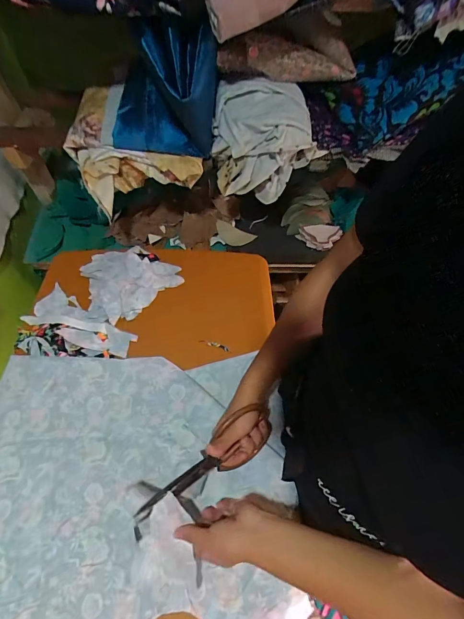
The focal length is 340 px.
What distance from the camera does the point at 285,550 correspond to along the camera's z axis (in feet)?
1.146

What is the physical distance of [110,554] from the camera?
0.472 m

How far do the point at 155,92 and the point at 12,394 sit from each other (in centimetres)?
60.5

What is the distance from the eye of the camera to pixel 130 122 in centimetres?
63.1

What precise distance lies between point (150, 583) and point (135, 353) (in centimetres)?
34.7

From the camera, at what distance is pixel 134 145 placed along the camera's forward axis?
622mm

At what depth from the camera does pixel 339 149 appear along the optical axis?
26.30 inches

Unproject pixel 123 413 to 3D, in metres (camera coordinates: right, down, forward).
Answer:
(-0.175, 0.168, 0.548)

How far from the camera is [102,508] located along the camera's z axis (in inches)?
19.45

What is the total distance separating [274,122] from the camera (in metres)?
0.597

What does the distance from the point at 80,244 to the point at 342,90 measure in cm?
70.4

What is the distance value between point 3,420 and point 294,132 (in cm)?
70.2

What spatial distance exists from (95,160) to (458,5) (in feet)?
2.002

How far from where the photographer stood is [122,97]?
25.62 inches

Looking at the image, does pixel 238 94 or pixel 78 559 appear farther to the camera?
pixel 238 94

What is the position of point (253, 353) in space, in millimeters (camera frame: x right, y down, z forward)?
(39, 80, 607)

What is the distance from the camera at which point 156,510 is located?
414 mm

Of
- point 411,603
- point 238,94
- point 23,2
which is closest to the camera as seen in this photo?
point 411,603

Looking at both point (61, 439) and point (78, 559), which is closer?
point (78, 559)

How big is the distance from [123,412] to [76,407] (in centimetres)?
8.0

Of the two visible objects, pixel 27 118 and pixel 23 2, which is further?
pixel 27 118

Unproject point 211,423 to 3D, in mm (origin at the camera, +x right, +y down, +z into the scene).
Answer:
(-33, 183, 542)

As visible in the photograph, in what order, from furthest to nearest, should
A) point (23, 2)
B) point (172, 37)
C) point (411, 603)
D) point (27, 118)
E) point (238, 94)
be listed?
point (27, 118), point (238, 94), point (172, 37), point (23, 2), point (411, 603)
